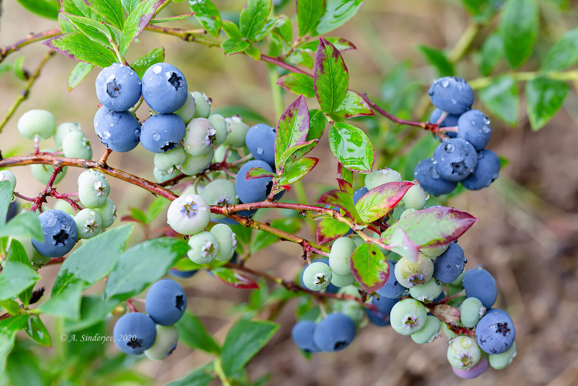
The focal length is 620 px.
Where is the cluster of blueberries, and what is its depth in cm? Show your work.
Pixel: (459, 141)
Endpoints: (455, 76), (456, 185)
Apparent span = √((456 - 455)² + (185 - 76)²) = 109 px
Physical span ≈ 4.2 cm
Depth = focal length × physical span / apparent span = 620 × 4.2 / 109 = 23.9 cm
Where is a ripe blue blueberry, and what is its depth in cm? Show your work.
Pixel: (164, 88)
Endpoints: (155, 63), (173, 112)
Apparent span = √((173 - 155)² + (112 - 63)²) = 52 px
Physical span ≈ 1.6 cm
Depth = focal length × physical span / apparent span = 620 × 1.6 / 52 = 19.1 cm
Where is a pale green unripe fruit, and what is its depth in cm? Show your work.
Pixel: (408, 316)
Endpoints: (391, 324), (426, 308)
Apparent span = √((426 - 391)² + (324 - 308)²) = 38 px
Physical span ≈ 1.3 cm
Depth = focal length × physical span / apparent span = 620 × 1.3 / 38 = 21.2 cm
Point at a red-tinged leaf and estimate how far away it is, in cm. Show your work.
Pixel: (434, 225)
Endpoints: (385, 231), (477, 220)
Apparent span = √((477 - 385)² + (231 - 220)²) = 93 px
Physical span ≈ 2.6 cm
Depth = focal length × physical span / apparent span = 620 × 2.6 / 93 = 17.3 cm
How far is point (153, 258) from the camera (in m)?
0.186
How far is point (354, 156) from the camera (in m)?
0.208
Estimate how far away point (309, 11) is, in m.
0.243
